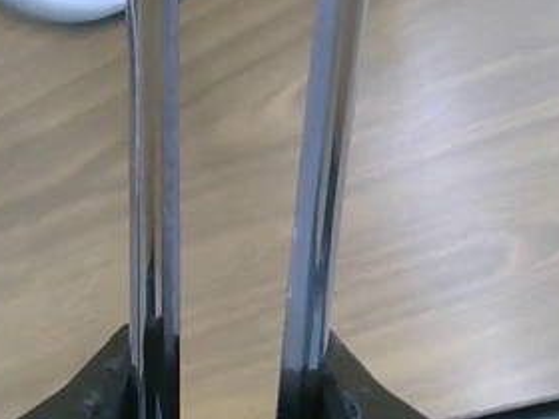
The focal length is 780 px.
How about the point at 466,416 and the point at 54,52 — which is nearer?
the point at 54,52

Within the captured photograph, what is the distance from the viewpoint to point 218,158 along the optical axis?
0.27 m

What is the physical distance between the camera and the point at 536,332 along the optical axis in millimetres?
287

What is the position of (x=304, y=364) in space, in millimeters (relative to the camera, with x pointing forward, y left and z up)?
(120, -4, -24)

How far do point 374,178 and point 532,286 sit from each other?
0.07 metres

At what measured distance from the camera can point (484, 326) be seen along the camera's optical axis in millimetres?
288

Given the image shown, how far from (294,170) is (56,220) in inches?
3.56

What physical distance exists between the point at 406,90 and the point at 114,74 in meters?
0.10

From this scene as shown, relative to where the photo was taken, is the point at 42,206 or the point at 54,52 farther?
the point at 42,206

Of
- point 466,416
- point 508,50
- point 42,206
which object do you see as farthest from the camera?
point 466,416

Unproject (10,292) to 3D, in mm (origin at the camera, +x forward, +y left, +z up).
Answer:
(300, 106, -33)

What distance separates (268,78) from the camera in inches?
10.09

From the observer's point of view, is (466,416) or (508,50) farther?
(466,416)

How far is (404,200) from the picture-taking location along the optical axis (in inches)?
10.63

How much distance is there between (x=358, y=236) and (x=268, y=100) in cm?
5.8

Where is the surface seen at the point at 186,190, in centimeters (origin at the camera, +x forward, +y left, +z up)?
(27.5, 3.3, 0.6)

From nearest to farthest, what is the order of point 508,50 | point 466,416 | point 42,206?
point 508,50, point 42,206, point 466,416

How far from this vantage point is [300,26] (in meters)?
0.25

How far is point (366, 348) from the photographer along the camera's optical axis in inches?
11.67

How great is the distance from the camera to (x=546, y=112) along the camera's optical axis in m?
0.25

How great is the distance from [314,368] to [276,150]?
154 mm

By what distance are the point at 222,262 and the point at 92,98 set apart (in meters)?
0.07

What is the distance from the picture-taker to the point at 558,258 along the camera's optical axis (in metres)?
0.28
